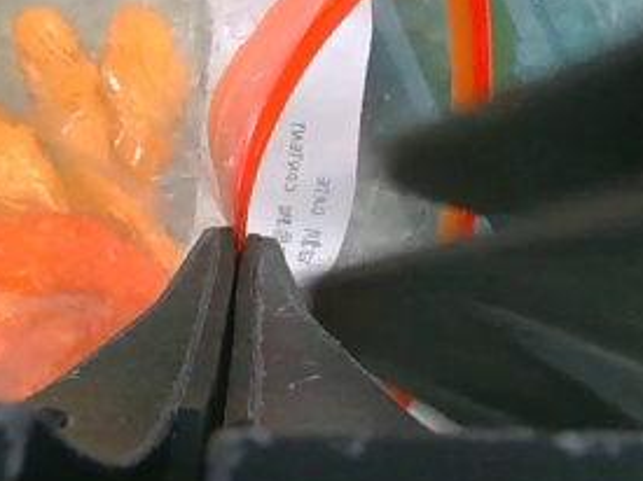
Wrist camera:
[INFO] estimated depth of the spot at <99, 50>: 10.8 in
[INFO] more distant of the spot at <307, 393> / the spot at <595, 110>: the spot at <595, 110>
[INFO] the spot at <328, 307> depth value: 6.5 in
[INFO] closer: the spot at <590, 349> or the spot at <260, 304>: the spot at <260, 304>
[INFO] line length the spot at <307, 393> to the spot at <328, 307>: 3.2 in
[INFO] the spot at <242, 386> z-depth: 3.5 in
